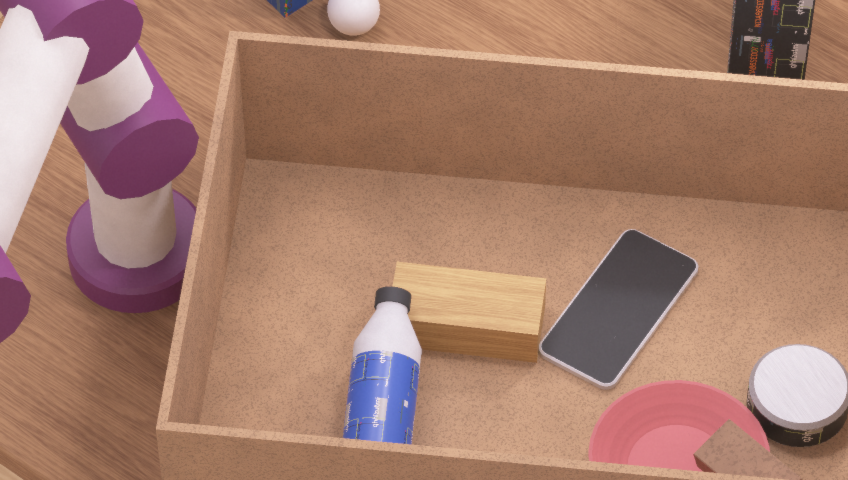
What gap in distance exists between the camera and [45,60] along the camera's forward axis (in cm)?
268.4

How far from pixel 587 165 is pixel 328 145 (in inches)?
8.90

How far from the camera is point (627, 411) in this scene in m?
2.94

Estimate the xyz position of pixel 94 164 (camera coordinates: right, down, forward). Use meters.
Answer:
(-0.265, -0.061, 2.854)

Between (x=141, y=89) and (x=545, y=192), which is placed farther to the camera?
(x=545, y=192)

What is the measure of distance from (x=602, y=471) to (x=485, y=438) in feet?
0.76

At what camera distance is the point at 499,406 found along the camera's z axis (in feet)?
9.72

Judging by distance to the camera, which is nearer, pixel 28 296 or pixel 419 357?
pixel 28 296

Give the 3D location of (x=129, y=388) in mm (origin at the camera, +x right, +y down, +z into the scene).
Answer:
(-247, 125, 2979)

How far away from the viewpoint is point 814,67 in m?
3.18

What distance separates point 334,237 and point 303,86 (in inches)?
5.43

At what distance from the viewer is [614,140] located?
3035mm

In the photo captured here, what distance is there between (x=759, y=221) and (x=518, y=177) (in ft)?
0.70

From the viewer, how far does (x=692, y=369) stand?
117.50 inches

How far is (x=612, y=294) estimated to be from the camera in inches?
118.88

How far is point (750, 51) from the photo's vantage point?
3.04 metres

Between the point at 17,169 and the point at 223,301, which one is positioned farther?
the point at 223,301
